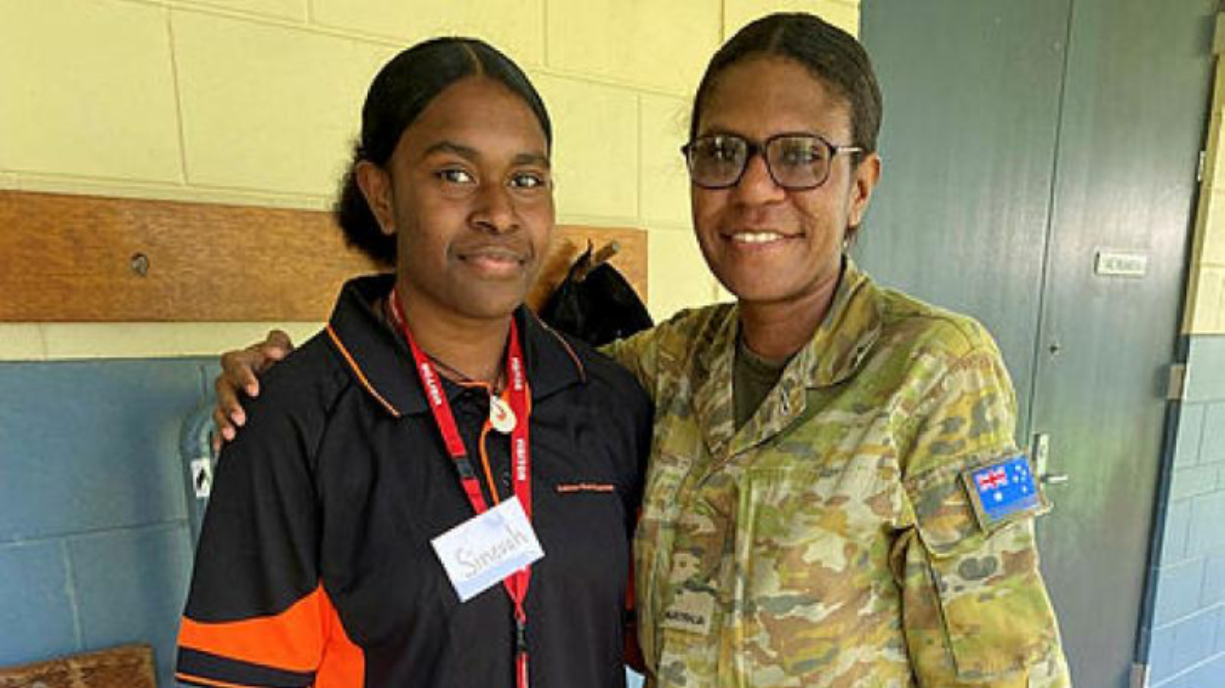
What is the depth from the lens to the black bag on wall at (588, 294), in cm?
151.7
